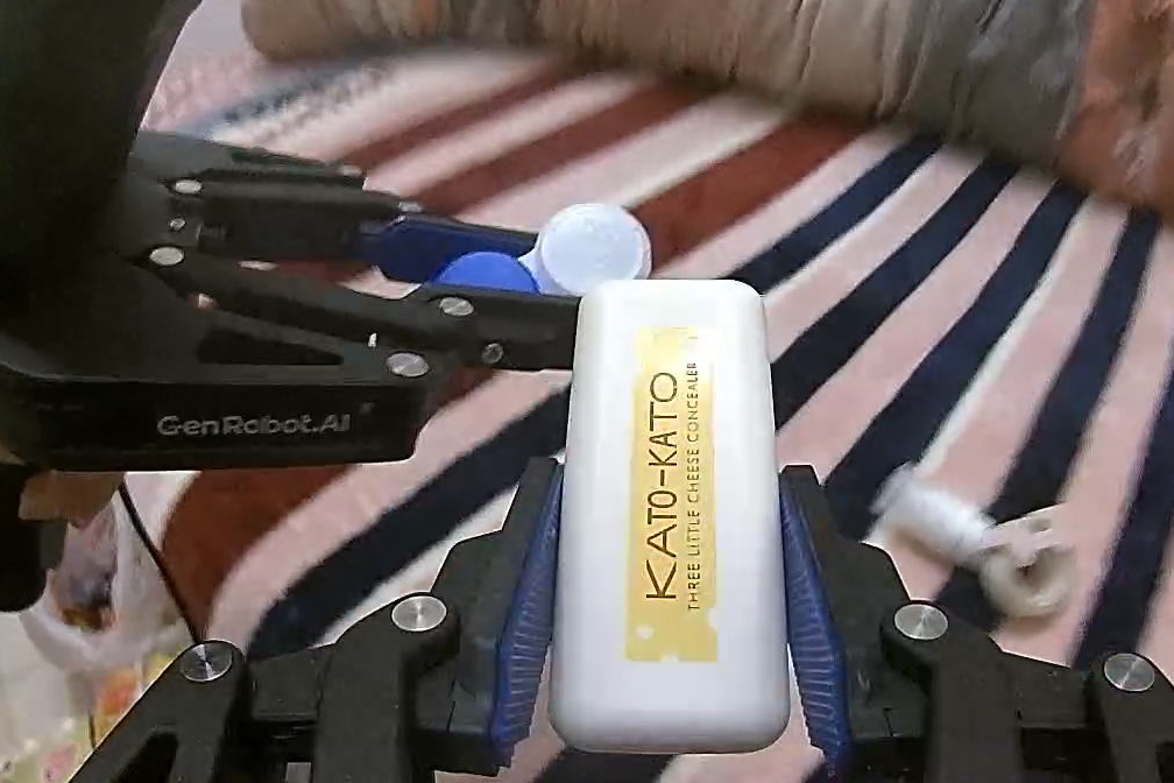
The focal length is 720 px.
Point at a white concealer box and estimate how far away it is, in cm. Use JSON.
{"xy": [670, 521], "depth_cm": 10.5}
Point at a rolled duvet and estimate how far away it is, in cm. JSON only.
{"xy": [895, 8], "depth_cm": 53.4}
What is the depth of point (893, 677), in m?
0.071
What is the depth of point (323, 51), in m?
0.842
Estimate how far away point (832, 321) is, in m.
0.412
